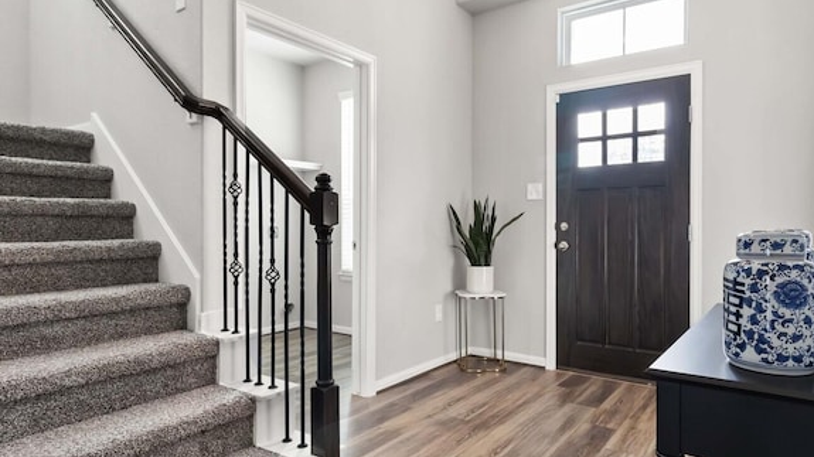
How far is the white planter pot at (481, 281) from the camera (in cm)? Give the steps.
Edges: (480, 266), (480, 294)
Physical size ~ 20.3 cm
Size in pixels = 294 - 266 = 28 px
Focal length ~ 490 px
Distance from the camera = focal length * physical size / size in pixels = 490 * 20.3 / 28 = 355.2 cm
